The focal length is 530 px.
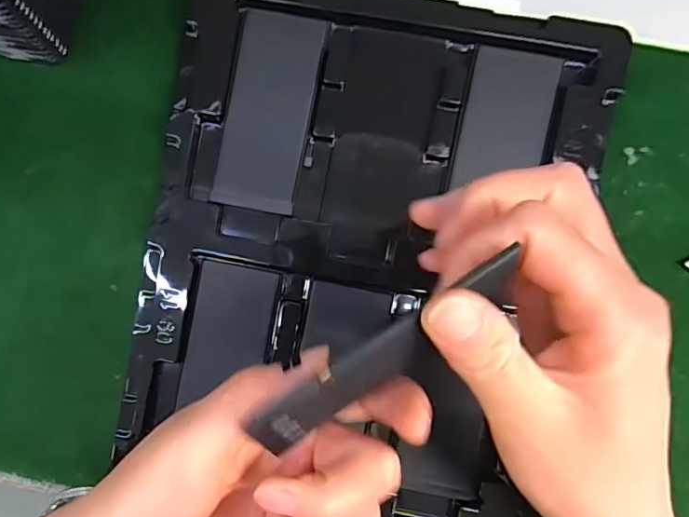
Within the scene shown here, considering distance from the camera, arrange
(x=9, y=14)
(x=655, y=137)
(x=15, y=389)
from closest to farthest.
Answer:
1. (x=9, y=14)
2. (x=15, y=389)
3. (x=655, y=137)

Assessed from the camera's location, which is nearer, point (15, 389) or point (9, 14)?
point (9, 14)

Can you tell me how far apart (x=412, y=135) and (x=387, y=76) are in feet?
0.105

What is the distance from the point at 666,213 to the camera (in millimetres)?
302

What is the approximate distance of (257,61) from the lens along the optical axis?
281 mm

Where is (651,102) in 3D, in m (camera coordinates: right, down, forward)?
(0.153, -0.077, 0.304)

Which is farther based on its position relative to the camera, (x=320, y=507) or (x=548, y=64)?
(x=548, y=64)

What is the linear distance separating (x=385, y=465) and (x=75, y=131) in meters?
0.242

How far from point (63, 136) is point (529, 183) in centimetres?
24.0

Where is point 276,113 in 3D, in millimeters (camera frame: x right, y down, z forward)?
(-37, -75, 280)

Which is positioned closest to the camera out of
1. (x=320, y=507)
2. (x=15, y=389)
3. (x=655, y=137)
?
(x=320, y=507)

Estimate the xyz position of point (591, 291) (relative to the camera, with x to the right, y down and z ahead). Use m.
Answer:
(0.071, 0.010, 0.167)

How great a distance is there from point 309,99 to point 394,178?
6.0 cm

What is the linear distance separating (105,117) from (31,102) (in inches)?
1.70

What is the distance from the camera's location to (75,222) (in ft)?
0.921

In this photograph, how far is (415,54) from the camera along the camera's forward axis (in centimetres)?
28.7

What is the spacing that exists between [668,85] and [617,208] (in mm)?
65

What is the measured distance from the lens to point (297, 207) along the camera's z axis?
0.280 m

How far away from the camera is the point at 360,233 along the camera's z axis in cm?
28.2

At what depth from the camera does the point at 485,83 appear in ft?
0.943

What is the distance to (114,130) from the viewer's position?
11.25 inches

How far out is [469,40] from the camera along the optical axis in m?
0.289

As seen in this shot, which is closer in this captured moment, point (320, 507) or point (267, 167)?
point (320, 507)
